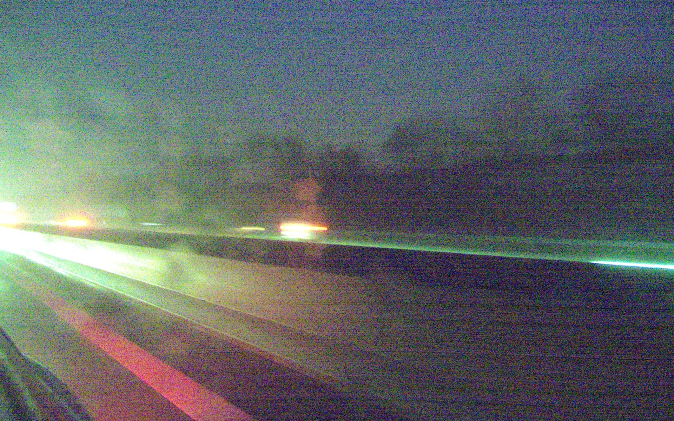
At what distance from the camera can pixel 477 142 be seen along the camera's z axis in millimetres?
32227

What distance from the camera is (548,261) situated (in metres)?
3.89

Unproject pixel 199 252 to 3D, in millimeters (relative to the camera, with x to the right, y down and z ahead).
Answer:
(-3328, 1057, 8812)

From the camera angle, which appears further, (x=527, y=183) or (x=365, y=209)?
(x=365, y=209)

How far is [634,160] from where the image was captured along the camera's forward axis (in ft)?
87.2

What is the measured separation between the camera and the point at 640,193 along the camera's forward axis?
976 inches

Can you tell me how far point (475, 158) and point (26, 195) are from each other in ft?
107

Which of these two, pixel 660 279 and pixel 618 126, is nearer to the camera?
pixel 660 279

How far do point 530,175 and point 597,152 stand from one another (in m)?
5.07

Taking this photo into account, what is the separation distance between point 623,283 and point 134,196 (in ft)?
273

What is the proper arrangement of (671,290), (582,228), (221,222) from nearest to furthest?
(671,290)
(582,228)
(221,222)

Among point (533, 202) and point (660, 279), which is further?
point (533, 202)

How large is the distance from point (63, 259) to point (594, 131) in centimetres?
3226

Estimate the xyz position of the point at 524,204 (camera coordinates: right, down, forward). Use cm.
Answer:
(1605, -42, 2918)

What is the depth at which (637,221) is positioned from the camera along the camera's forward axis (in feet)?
73.4

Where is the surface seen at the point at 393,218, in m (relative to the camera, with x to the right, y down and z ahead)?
(6.70, 0.96, 37.95)

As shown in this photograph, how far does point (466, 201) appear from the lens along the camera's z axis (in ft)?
106

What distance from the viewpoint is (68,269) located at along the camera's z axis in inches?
358

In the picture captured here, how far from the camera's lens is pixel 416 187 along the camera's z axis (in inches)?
1567

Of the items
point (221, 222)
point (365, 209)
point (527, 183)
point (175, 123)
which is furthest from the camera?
point (221, 222)

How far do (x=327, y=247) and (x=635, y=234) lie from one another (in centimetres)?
2442

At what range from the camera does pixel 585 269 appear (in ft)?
12.0

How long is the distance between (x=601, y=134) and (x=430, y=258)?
2866cm
